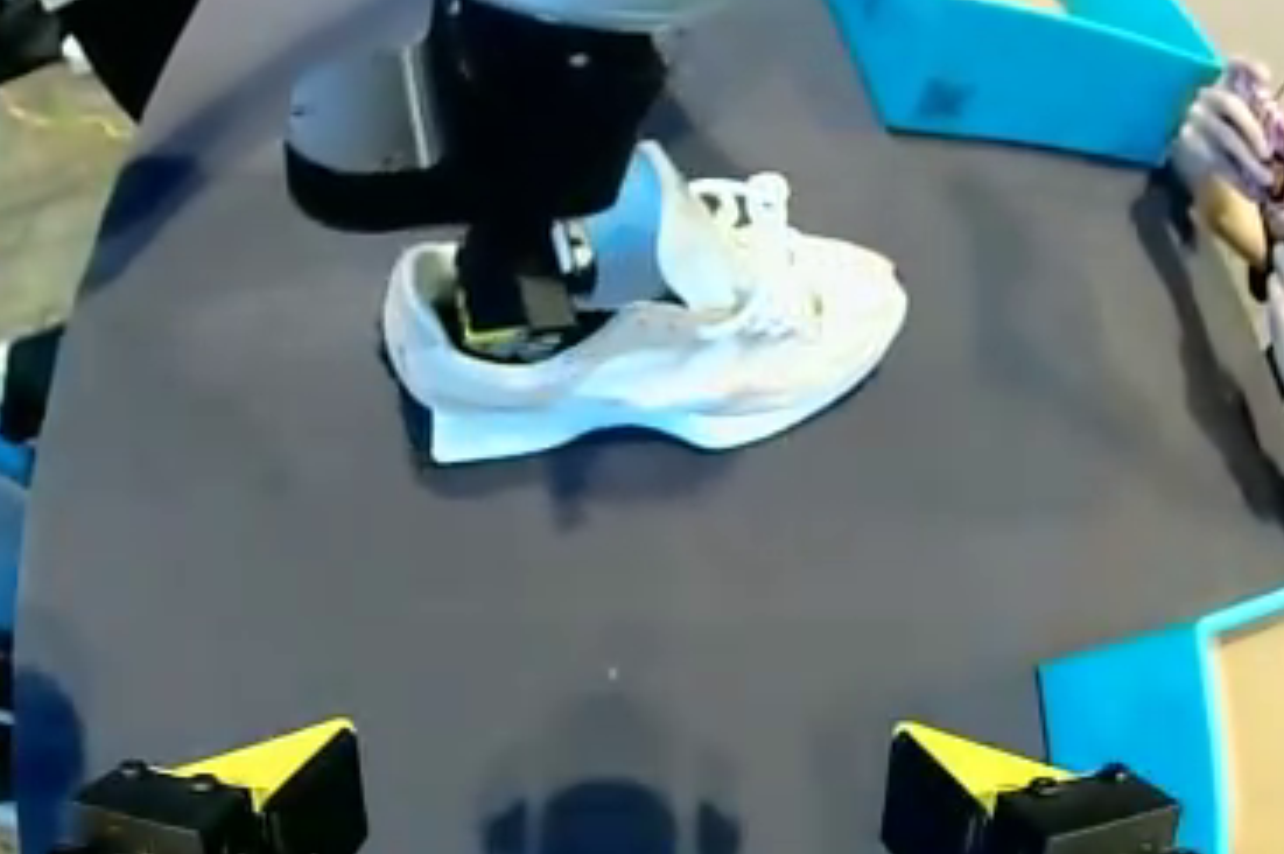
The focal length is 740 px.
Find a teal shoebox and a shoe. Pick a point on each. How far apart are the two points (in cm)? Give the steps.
Teal shoebox: at (1072, 54), depth ≈ 41.4 cm
Shoe: at (767, 323), depth ≈ 35.4 cm
Difference in the image plane ≈ 35.8 cm
Depth difference = 41.4 - 35.4 = 6.0 cm
Distance = √(difference in the image plane² + depth difference²) = √(35.8² + 6.0²) = 36.3 cm
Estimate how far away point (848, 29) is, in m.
0.540
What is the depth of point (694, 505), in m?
0.403
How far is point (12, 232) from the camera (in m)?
1.412
